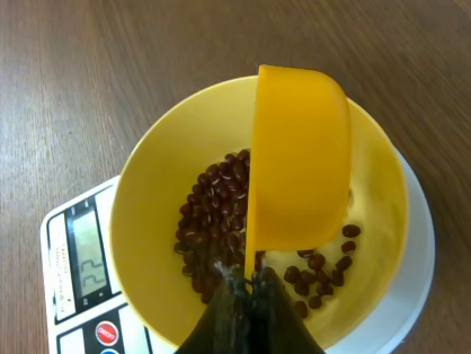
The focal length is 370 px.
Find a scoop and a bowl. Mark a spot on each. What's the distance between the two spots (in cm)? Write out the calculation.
Scoop: pixel (300, 133), depth ~ 10.8 cm
Bowl: pixel (203, 130), depth ~ 18.2 cm
Difference in the image plane ~ 4.0 cm
Depth difference = 18.2 - 10.8 = 7.4 cm
Straight-line distance = sqrt(difference in the image plane**2 + depth difference**2) = sqrt(4.0**2 + 7.4**2) = 8.4 cm
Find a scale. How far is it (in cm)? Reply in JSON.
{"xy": [95, 326], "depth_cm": 19.8}
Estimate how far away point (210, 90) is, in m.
0.173
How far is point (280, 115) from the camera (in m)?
0.109
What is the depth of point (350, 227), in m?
0.169
